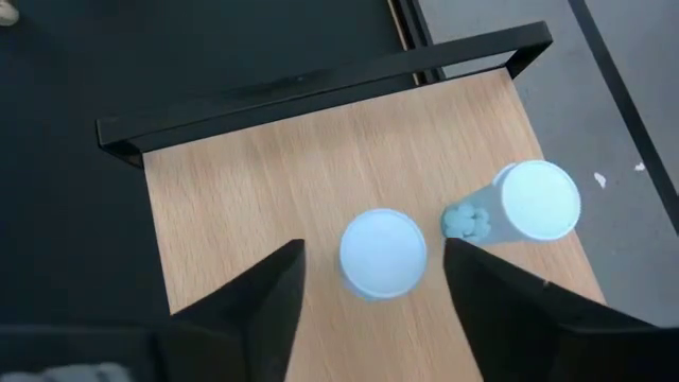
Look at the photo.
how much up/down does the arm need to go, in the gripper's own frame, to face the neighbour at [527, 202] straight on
Up: 1.4 cm.
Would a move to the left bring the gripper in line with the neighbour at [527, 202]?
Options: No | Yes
No
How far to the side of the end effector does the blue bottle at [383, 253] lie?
Right: 0.2 cm.
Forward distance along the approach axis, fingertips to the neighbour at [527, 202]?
0.6 cm.
